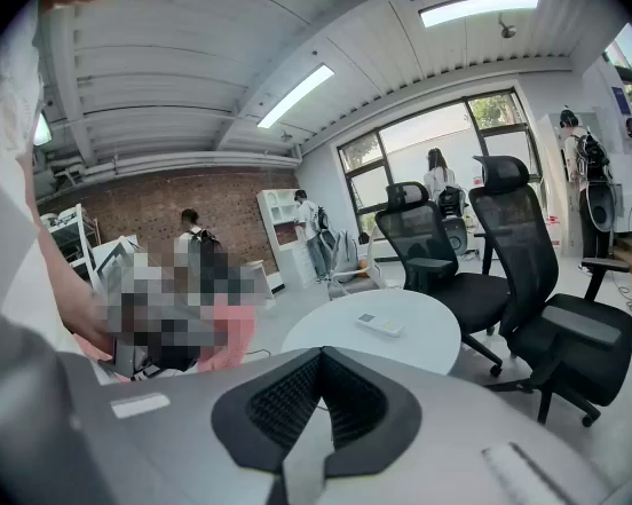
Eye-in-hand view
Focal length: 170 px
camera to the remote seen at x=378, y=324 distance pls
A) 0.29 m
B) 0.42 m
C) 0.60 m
B
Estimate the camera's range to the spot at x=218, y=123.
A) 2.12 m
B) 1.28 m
A
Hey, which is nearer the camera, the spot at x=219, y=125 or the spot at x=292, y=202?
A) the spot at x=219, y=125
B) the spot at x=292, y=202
A
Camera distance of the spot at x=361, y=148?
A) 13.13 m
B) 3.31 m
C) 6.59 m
B
